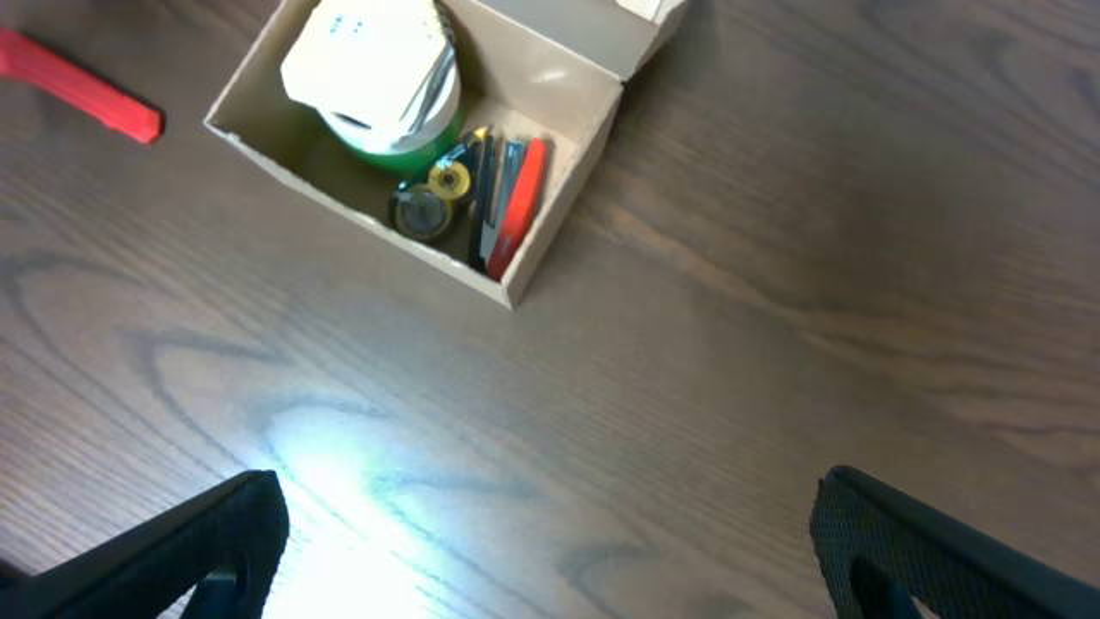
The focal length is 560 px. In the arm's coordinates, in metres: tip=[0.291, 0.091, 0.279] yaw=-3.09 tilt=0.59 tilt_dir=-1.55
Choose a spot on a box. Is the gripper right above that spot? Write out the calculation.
Box: at (552, 52)
Going straight down, the gripper lands at: (536, 424)
Error right in the picture ≈ 0.007 m
Error up in the picture ≈ 0.214 m
Picture right, in the arm's axes = (cos(yaw), sin(yaw)) = (cos(-3.09), sin(-3.09)) = (-0.999, -0.052)
Picture up, in the arm's axes = (-sin(yaw), cos(yaw)) = (0.052, -0.999)
Move = error right × picture right + error up × picture up = 0.007 × (-0.999, -0.052) + 0.214 × (0.052, -0.999) = (0.004, -0.214) m
Goal = tip + move = (0.291, 0.091) + (0.004, -0.214) = (0.295, -0.123) m
Distance to move = √(0.004² + (-0.214)²) = 0.214 m
Lined up (within 0.02 m)? 0.214 ≥ 0.02, so no
